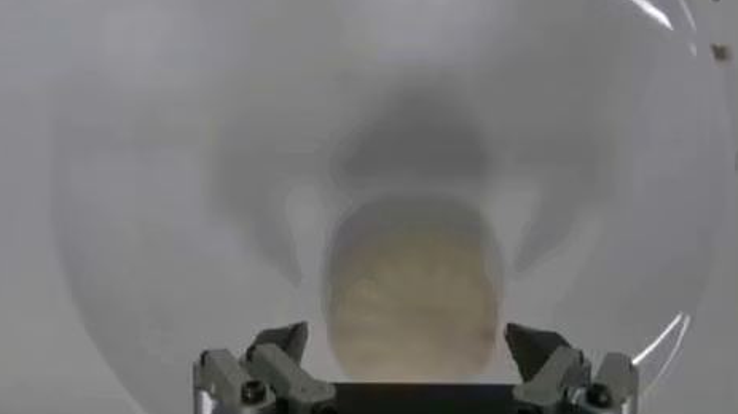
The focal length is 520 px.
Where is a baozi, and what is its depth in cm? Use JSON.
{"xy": [413, 290], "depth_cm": 25.1}
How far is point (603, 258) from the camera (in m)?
0.270
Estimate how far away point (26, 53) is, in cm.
25.3
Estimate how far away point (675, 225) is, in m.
0.270
